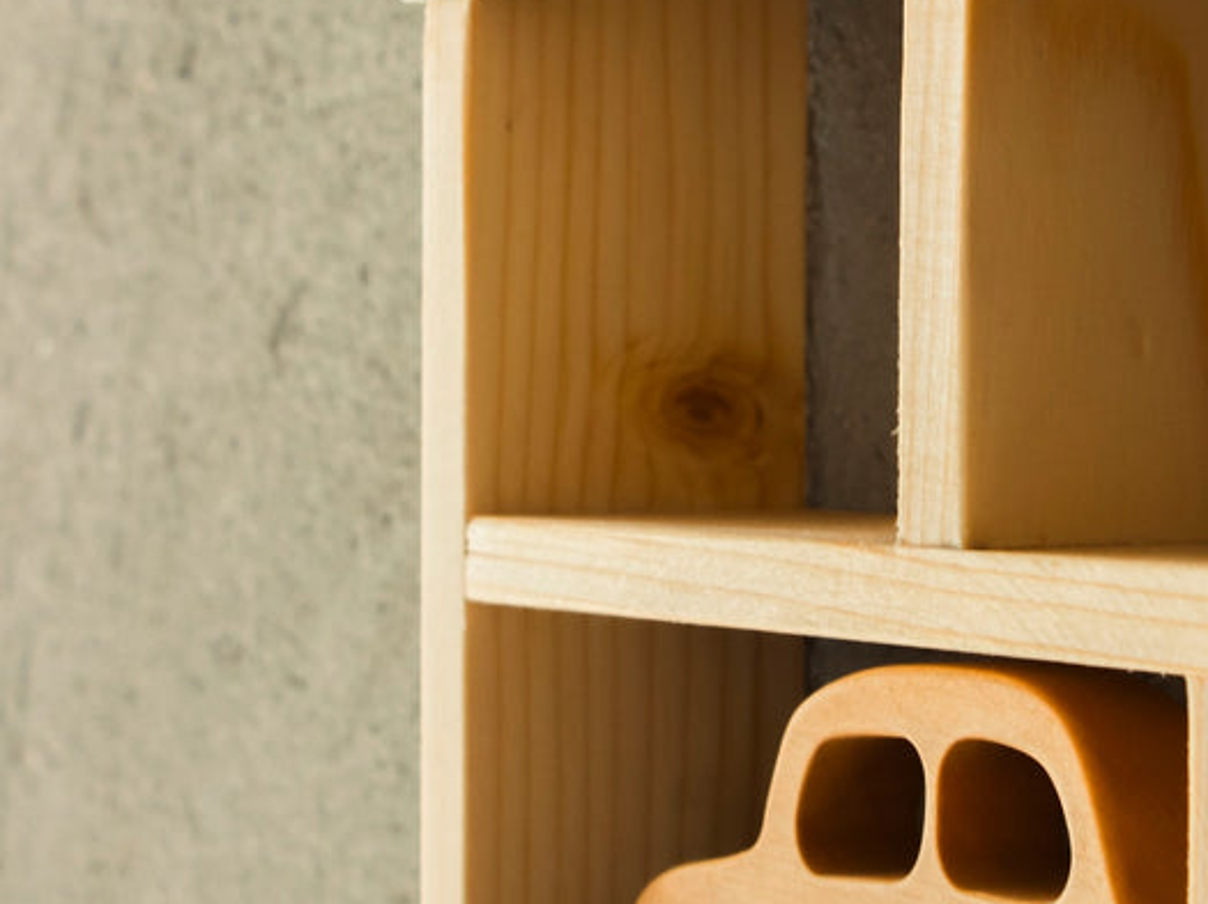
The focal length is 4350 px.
[INFO] the car window cutout at (1002, 824) span across: 1.8cm
[INFO] depth to the car window cutout at (1002, 824): 57.0cm
[INFO] the vertical wooden divider at (1121, 221) camera range: 55.2cm
